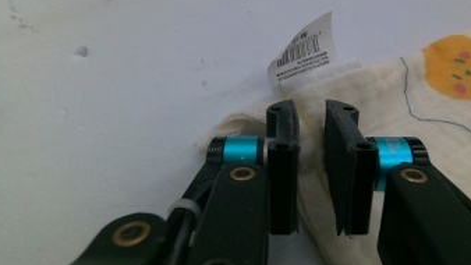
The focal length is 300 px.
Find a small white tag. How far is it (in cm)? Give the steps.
Position in the image: (307, 63)
Edges: (269, 80), (334, 44)
Size in the image = sqrt((334 - 269)^2 + (80 - 44)^2) = 74 px
True size ≈ 2.8 cm
Depth = focal length * true size / size in the image = 300 * 2.8 / 74 = 11.4 cm
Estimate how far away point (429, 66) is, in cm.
13.8
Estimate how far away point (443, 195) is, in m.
0.061
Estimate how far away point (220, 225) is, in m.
0.053
